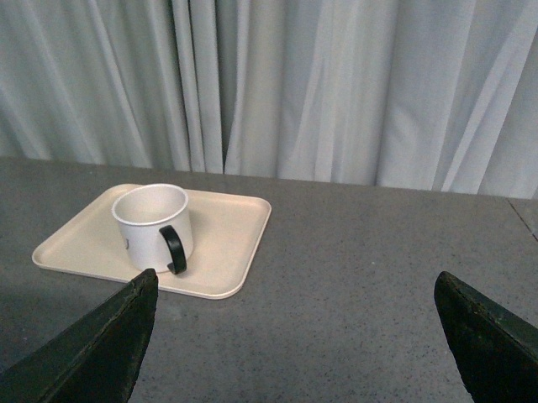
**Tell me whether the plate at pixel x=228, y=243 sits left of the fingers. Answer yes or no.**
yes

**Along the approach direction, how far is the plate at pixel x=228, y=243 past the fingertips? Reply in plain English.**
About 0.320 m.

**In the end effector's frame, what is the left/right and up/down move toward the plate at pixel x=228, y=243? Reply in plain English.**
It's 0.069 m to the left and 0.225 m down.

